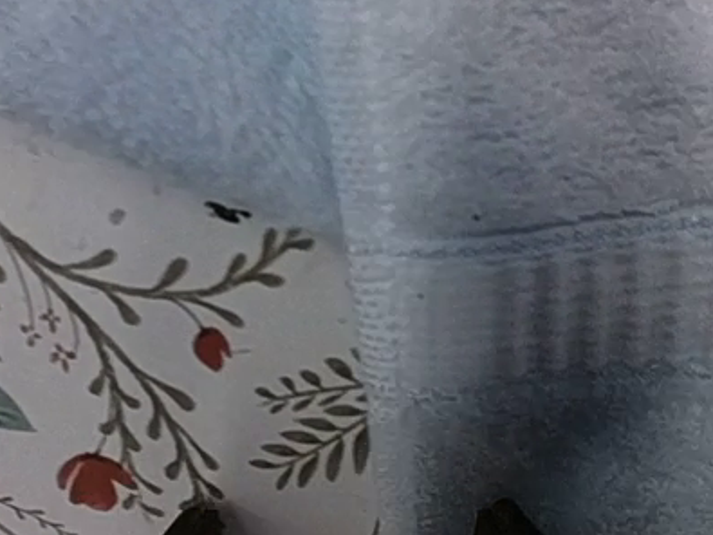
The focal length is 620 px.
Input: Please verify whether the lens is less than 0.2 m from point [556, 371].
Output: Yes
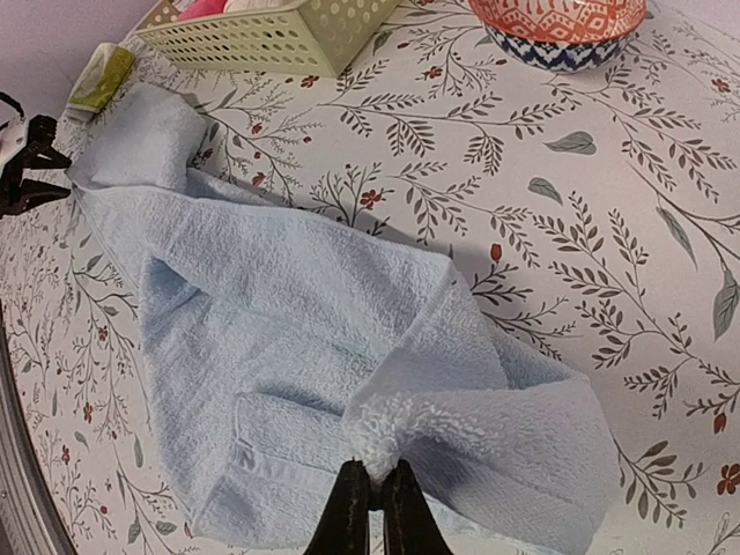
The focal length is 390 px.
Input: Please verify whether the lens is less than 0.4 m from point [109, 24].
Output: No
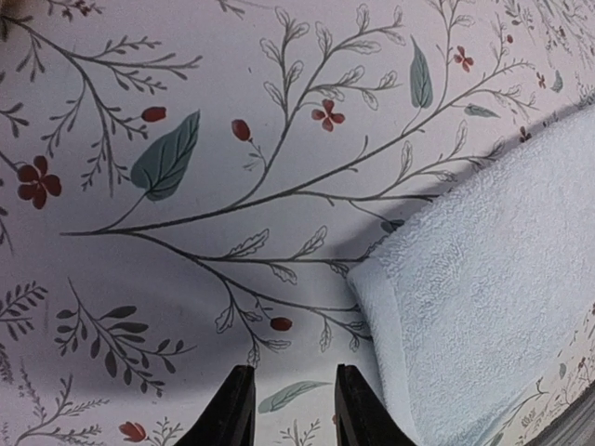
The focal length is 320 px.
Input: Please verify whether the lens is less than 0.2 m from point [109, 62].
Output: Yes
